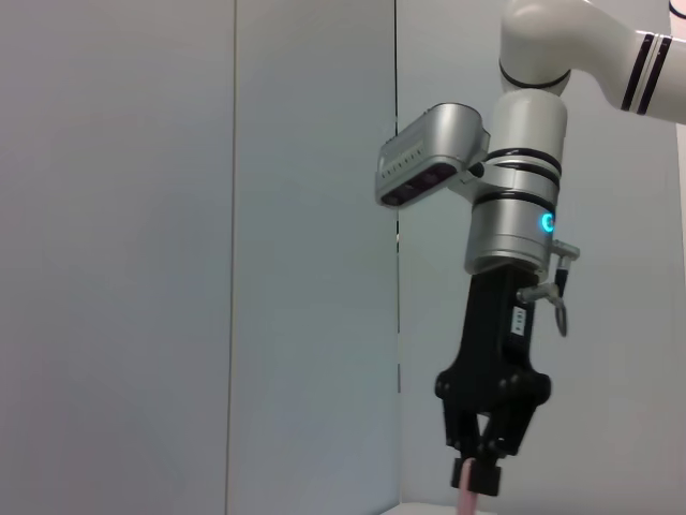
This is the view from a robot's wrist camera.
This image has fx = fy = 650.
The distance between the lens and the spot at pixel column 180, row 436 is 63 centimetres.
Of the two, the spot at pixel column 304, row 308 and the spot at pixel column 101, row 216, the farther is the spot at pixel column 304, row 308.
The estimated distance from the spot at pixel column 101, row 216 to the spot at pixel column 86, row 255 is 4 centimetres.
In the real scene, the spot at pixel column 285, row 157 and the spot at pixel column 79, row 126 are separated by 30 centimetres, point to point.
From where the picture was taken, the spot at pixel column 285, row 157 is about 82 centimetres away.
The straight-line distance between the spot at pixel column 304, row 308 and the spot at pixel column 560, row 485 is 43 centimetres.
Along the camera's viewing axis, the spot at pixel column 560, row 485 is 90 centimetres out.
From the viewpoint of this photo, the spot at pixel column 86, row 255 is 54 centimetres away.
